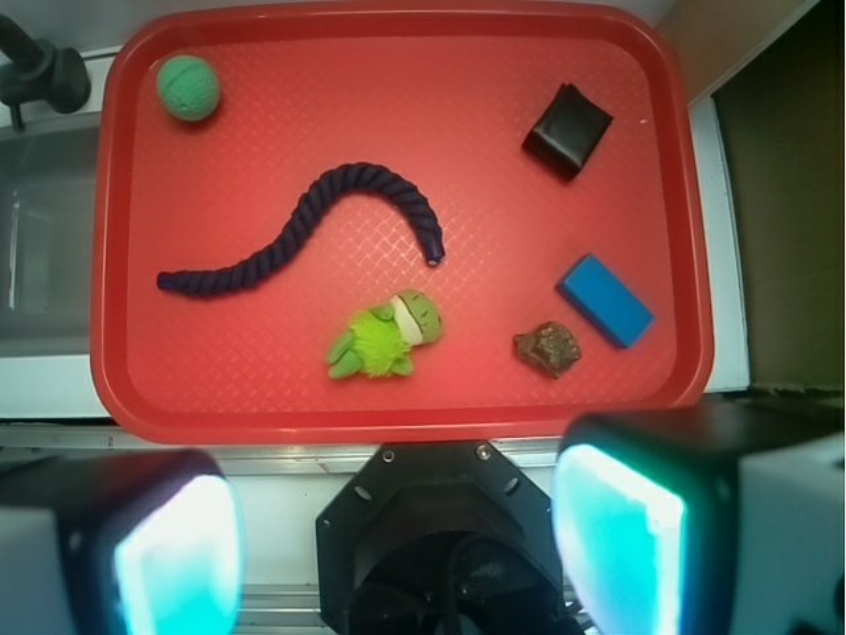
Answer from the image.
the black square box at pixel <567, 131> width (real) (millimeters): 39
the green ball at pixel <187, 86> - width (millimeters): 42
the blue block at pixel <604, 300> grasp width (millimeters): 32
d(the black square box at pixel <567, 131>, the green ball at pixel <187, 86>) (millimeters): 249
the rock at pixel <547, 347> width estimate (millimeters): 34
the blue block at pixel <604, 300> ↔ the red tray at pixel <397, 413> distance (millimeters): 150
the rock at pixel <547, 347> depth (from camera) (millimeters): 257
